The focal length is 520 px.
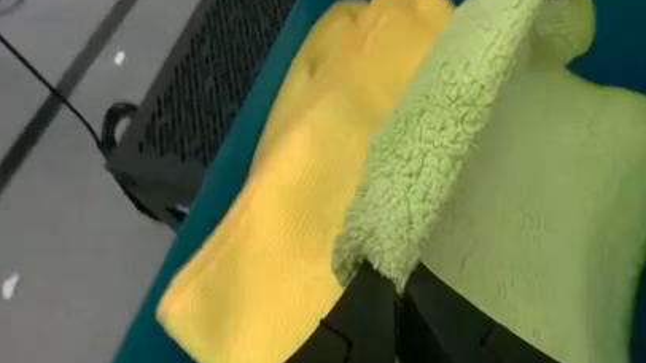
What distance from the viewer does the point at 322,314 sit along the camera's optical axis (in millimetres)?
173

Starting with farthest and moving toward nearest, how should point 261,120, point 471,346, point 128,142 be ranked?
point 128,142 > point 261,120 > point 471,346

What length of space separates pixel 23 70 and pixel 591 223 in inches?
73.31

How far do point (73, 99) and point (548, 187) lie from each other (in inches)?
64.60

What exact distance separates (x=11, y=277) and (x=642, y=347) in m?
1.445

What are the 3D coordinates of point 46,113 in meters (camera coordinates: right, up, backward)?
(-0.813, 0.199, -1.554)

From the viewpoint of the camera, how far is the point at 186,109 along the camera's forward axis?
27.41 inches

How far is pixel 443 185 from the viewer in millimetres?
111

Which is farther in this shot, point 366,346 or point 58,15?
point 58,15

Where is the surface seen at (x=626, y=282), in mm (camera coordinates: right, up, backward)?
(112, -37, -183)

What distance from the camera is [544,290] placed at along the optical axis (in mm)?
165

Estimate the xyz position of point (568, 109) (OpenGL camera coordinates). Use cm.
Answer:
(9.5, 2.8, -19.5)

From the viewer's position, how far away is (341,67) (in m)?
0.241

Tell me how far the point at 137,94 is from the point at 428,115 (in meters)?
1.538

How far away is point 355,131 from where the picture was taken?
216mm

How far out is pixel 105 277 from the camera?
49.32 inches

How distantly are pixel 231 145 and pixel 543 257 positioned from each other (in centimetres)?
12.7

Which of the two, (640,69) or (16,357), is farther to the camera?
(16,357)

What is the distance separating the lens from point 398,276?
0.095m

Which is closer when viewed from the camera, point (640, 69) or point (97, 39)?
point (640, 69)

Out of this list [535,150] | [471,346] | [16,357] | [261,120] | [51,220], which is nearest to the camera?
[471,346]

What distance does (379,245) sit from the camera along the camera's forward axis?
0.345 ft

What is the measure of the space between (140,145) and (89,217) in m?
0.776
